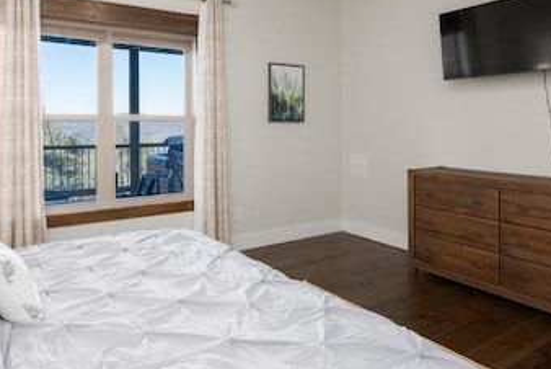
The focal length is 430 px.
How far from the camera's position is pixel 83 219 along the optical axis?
11.4ft

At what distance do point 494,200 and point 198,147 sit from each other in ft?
7.77

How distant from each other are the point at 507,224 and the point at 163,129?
2916mm

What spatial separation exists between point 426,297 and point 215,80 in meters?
2.43

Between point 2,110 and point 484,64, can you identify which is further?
point 484,64

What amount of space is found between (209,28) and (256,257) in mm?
2151

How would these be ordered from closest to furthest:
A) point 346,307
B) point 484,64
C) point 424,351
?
point 424,351
point 346,307
point 484,64

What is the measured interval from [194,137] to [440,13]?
248 centimetres

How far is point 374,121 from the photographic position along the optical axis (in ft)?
15.2

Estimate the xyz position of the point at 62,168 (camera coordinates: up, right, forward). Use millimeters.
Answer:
(150, -1860, 3659)

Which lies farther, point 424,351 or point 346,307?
point 346,307

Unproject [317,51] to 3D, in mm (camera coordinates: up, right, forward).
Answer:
(1487, 447, 4652)

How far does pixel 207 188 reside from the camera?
12.8 feet

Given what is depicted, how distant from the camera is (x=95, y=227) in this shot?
355 cm

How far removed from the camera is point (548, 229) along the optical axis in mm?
2941

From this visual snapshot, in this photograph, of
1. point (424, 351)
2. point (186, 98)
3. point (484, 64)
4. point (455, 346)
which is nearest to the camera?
point (424, 351)

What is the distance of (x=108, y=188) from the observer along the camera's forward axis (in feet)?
12.2

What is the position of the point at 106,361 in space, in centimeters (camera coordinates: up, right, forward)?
(-47, -46, 122)

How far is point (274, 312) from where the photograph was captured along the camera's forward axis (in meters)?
1.54

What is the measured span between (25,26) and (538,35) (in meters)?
3.70

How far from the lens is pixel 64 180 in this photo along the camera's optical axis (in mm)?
3706

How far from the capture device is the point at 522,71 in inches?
127

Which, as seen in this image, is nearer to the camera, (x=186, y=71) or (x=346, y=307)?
(x=346, y=307)
